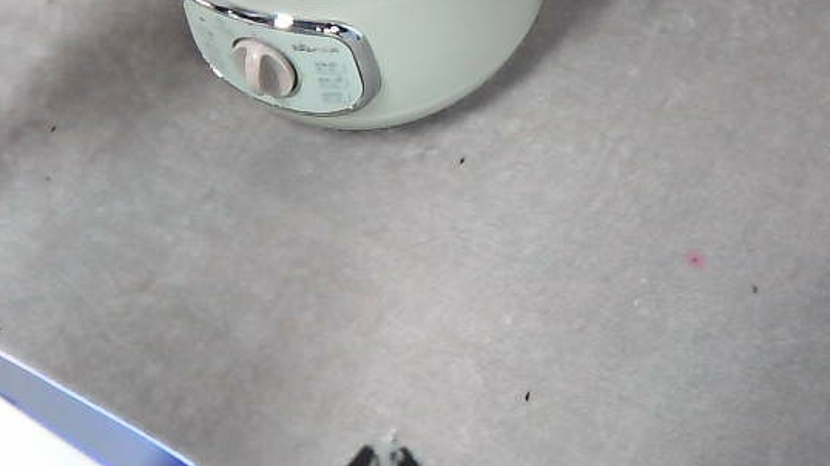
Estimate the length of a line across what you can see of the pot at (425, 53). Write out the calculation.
Real span ~ 20.3 cm
Edge pixels: (195, 44), (520, 44)
Span in pixels = 520 - 195 = 325 px
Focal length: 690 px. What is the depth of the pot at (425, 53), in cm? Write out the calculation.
Depth = focal length * real span / span in pixels = 690 * 20.3 / 325 = 43.1 cm
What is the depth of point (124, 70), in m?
0.523
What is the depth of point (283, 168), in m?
0.481
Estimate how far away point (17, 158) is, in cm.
51.0
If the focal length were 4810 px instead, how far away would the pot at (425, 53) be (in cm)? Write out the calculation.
Depth = focal length * real span / span in pixels = 4810 * 20.3 / 325 = 300.4 cm
